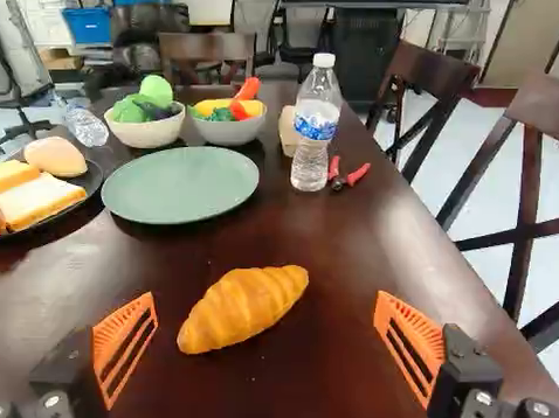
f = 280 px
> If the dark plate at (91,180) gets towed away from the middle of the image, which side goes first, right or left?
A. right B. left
B
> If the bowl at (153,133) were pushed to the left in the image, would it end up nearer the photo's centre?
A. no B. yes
A
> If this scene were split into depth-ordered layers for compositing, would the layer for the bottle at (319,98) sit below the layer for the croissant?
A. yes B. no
A
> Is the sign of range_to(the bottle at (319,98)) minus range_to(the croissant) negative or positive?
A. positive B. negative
A
